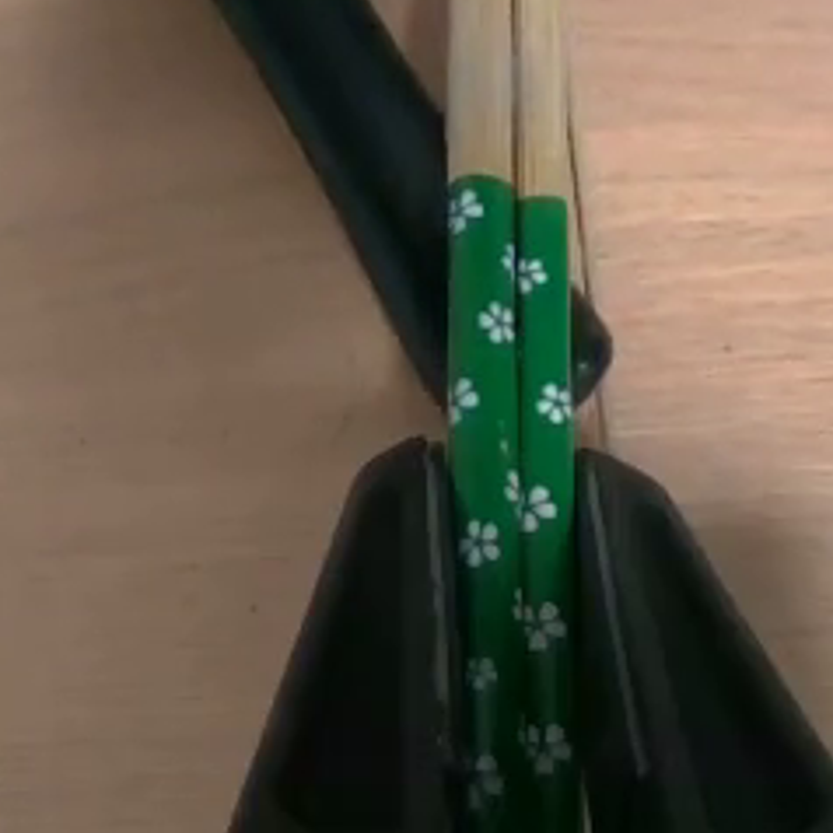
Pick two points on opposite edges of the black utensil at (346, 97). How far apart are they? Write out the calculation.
Physical span ~ 1.8 cm
Edges: (294, 131), (406, 60)
Span in the image = sqrt((406 - 294)**2 + (131 - 60)**2) = 133 px
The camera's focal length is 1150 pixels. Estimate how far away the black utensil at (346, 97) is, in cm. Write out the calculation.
Distance = focal length * physical span / span in the image = 1150 * 1.8 / 133 = 15.6 cm
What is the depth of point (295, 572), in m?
0.145
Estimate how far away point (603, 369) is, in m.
0.151
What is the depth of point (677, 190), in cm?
16.2
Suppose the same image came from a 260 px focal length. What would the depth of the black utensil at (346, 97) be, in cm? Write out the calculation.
Distance = focal length * physical span / span in the image = 260 * 1.8 / 133 = 3.5 cm
